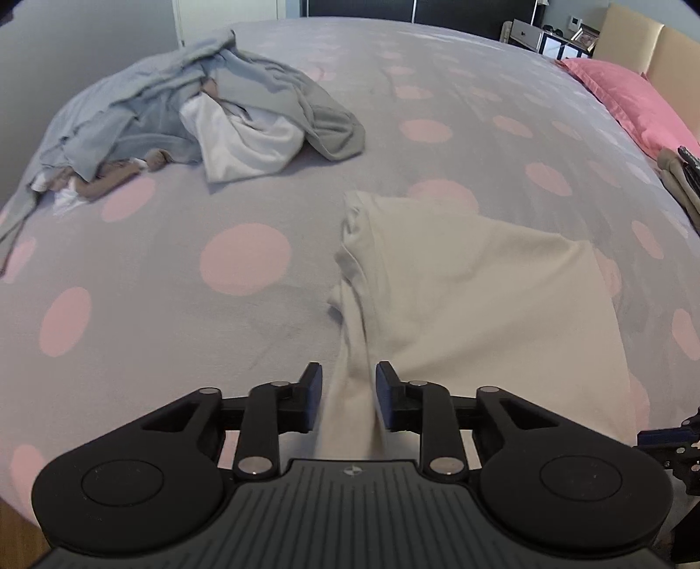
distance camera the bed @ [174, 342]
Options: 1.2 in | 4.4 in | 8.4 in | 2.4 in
8.4 in
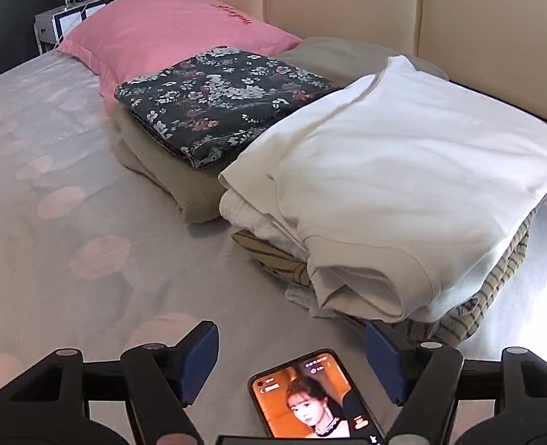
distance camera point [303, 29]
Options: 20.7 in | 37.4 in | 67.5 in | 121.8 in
37.4 in
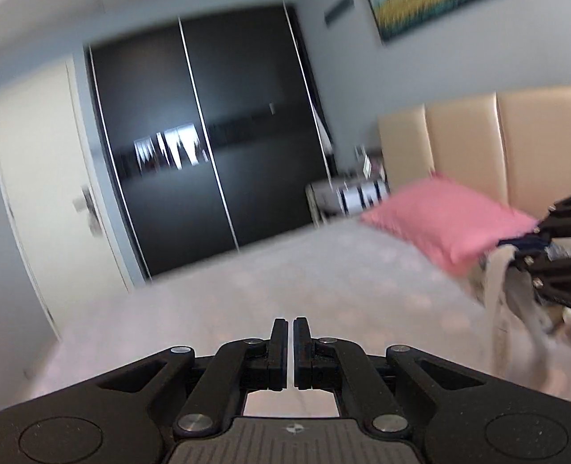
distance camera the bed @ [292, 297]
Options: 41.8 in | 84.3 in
41.8 in
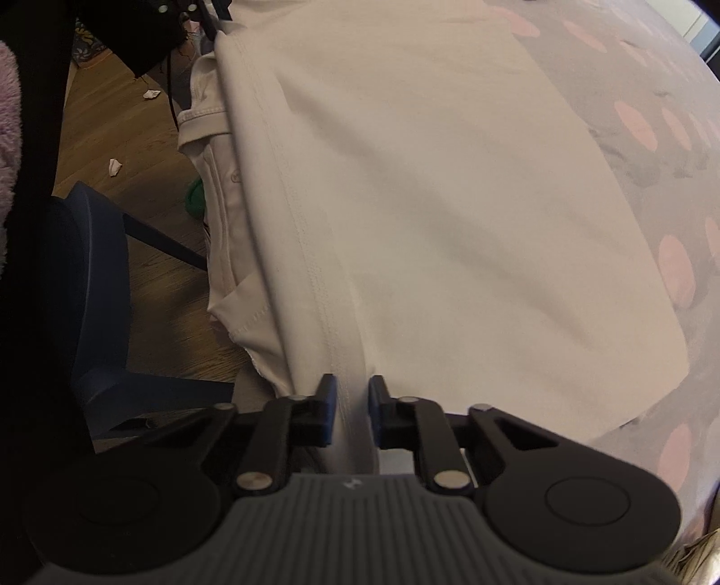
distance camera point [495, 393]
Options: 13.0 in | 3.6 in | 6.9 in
6.9 in
